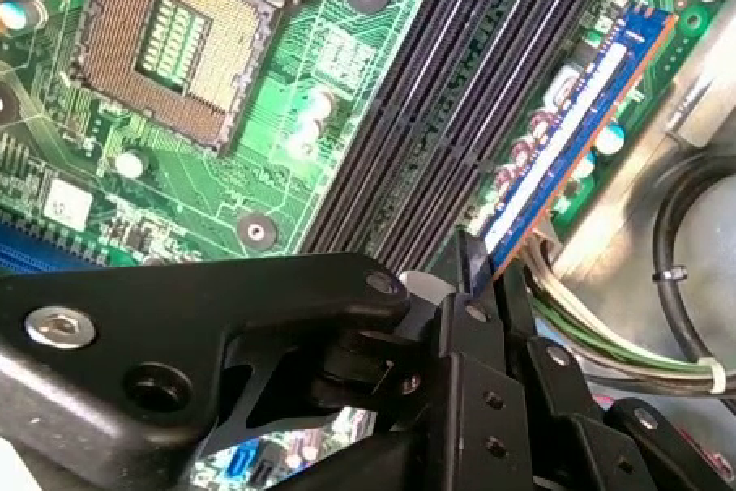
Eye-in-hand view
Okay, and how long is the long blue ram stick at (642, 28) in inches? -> 2.5
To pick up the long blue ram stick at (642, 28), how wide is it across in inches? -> 0.4
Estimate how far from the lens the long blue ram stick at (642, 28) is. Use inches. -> 5.5
